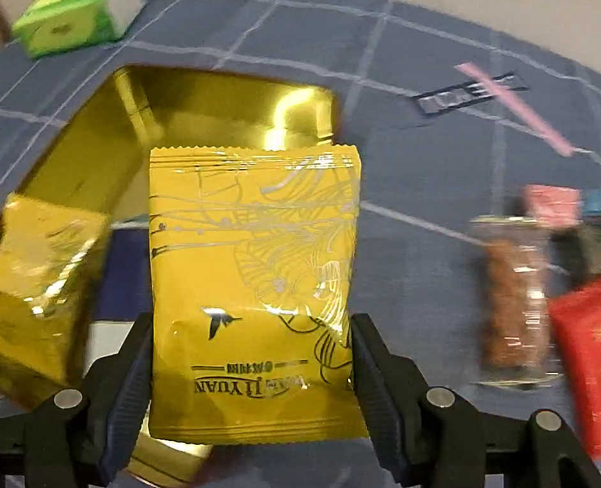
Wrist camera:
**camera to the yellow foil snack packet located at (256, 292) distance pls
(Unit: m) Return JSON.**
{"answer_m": 0.107}

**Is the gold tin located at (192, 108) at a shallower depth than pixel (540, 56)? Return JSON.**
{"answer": true}

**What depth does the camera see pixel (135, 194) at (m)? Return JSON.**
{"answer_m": 0.253}

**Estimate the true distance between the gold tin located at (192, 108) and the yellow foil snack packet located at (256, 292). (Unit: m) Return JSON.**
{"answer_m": 0.223}

